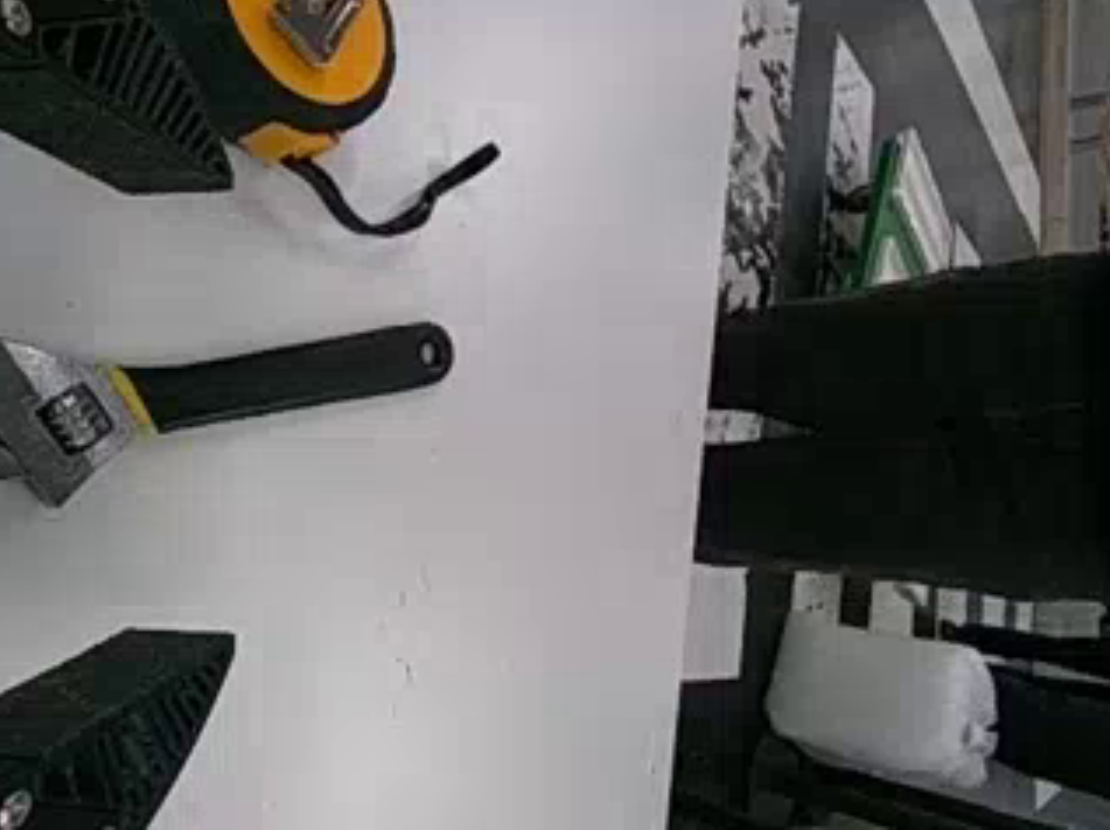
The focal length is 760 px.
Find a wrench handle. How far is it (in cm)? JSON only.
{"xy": [383, 362], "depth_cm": 29.0}
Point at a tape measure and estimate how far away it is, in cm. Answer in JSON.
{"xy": [292, 57], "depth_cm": 22.9}
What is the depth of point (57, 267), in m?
0.215
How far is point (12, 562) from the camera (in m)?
0.206
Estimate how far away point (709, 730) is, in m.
1.952
